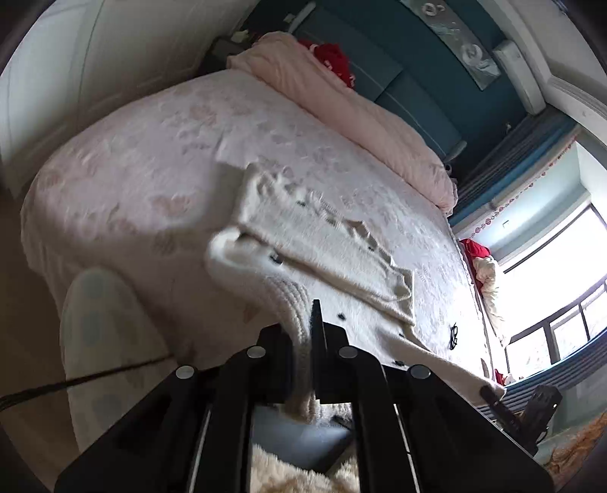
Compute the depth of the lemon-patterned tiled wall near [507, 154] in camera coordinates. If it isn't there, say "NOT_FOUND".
NOT_FOUND

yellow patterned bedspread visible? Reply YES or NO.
NO.

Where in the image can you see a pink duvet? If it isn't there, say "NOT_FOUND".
[360, 113]

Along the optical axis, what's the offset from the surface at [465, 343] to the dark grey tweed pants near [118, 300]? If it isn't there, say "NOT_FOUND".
NOT_FOUND

